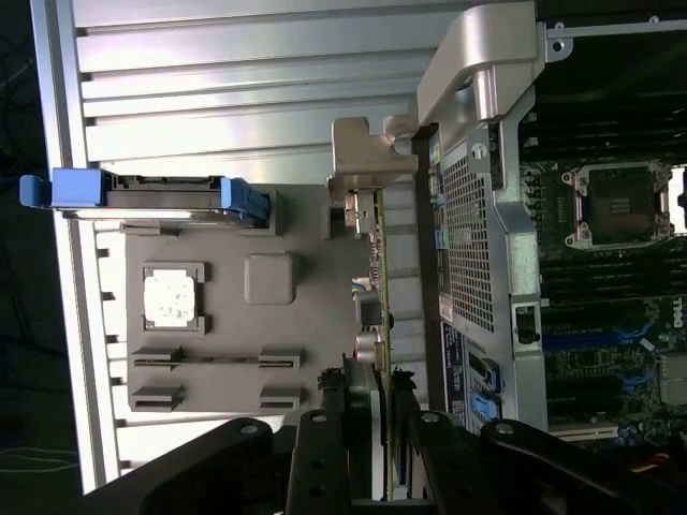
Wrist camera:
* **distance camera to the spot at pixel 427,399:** 0.39 m
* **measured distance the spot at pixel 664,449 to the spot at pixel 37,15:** 0.69 m
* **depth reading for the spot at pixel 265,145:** 0.38 m
